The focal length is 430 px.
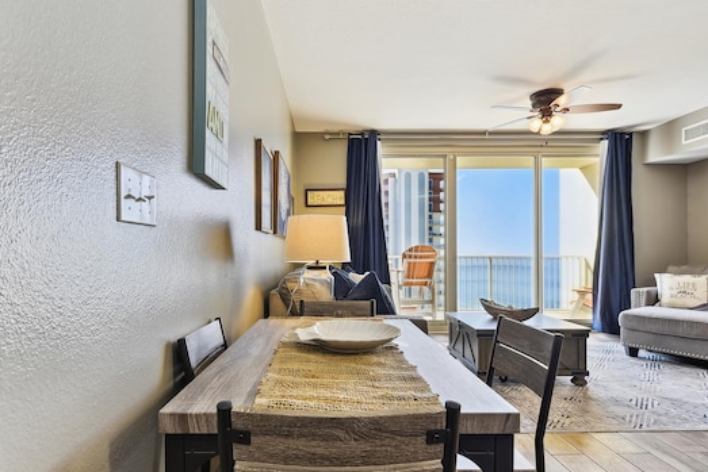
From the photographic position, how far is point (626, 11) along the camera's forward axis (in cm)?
287

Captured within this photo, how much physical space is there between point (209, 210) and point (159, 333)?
58 centimetres

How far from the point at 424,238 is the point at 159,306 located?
201 inches

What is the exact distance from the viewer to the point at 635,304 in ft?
16.1

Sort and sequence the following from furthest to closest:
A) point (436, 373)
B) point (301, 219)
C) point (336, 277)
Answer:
1. point (336, 277)
2. point (301, 219)
3. point (436, 373)

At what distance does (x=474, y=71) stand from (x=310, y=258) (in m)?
2.46

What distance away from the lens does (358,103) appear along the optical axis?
449cm

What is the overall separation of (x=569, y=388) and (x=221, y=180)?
305cm

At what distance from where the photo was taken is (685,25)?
10.0 ft

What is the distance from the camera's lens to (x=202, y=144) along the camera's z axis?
130 centimetres

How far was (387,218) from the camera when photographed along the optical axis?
19.6ft

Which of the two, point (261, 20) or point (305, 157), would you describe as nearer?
point (261, 20)

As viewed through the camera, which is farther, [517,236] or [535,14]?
[517,236]

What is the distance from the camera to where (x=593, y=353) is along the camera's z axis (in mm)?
4429

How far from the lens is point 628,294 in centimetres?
539

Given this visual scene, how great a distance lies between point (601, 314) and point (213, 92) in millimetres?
5512

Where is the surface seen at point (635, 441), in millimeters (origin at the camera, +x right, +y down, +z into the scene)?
(1553, 1142, 2411)

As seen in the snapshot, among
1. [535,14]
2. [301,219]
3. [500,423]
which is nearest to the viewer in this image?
[500,423]

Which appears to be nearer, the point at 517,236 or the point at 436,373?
the point at 436,373

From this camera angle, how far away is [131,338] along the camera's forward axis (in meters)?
0.86

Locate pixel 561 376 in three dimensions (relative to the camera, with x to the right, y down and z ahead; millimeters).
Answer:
(1651, 1133, 3483)

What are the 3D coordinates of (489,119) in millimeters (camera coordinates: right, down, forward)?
(1542, -1327, 5081)

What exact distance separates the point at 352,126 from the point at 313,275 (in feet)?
9.64
